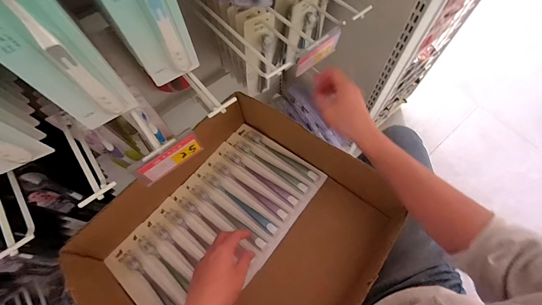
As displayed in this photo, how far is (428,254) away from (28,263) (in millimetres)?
629

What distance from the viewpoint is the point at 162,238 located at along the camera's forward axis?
539 millimetres

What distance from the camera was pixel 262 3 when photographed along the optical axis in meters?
0.38

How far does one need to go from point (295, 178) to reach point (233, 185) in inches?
5.01

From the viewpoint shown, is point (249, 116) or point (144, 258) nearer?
point (144, 258)

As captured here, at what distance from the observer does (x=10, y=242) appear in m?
0.29

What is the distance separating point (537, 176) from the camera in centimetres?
111.5

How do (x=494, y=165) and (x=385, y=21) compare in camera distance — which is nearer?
(x=385, y=21)

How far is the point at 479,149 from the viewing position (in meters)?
1.19

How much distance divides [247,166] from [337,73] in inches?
11.03

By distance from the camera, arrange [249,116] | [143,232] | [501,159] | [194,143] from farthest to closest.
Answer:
[501,159], [249,116], [143,232], [194,143]

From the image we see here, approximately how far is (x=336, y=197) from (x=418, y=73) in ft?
2.28

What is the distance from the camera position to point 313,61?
1.293ft

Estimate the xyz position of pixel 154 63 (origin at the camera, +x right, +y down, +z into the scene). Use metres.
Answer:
(-0.134, -0.103, 0.323)

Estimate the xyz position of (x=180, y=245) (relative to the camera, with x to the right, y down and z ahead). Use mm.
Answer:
(-167, 173, 535)

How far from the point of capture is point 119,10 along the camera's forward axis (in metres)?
0.25

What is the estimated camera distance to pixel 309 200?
0.55m

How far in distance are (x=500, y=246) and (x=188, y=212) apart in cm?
49.2

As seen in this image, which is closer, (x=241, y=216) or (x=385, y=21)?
(x=241, y=216)

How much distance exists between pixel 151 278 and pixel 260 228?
8.09 inches

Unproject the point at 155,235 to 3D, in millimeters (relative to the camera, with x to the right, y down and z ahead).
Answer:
(-216, 155, 542)

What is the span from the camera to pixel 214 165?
24.32 inches

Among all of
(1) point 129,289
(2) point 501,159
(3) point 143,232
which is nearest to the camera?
(1) point 129,289
